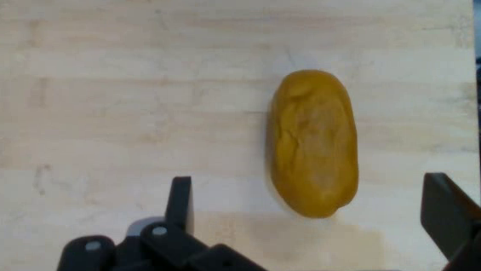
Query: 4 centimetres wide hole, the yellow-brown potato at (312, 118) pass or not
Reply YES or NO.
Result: NO.
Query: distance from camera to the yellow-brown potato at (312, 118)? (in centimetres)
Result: About 31.5 centimetres.
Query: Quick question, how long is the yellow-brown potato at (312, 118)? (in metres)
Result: About 0.091 metres.
